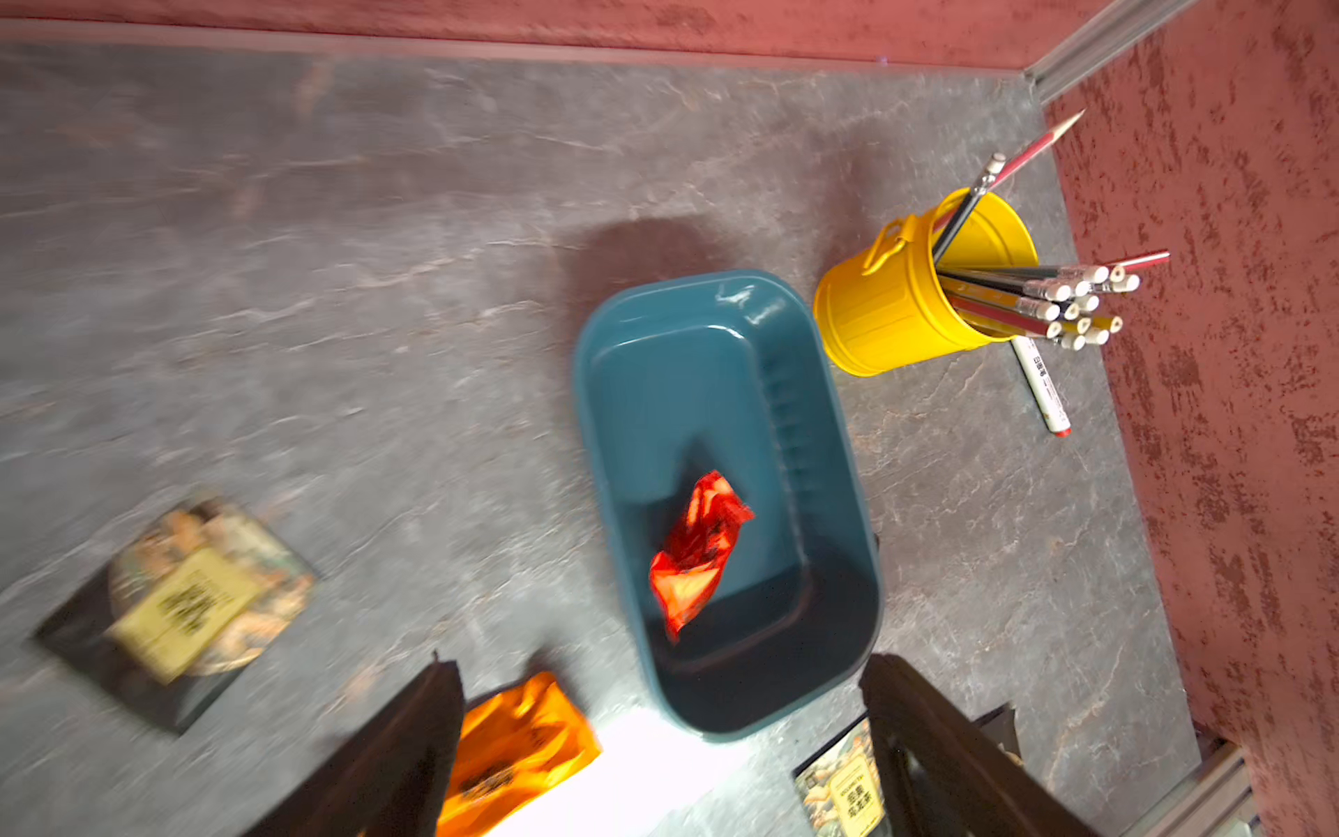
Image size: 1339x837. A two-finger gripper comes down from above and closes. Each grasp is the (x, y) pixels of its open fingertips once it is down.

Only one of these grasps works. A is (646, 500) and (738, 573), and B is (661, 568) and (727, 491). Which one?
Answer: A

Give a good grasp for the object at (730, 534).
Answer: [[654, 506], [725, 588]]

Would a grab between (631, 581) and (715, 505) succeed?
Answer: No

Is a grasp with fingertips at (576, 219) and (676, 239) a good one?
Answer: No

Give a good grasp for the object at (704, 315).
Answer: [[579, 538], [677, 504]]

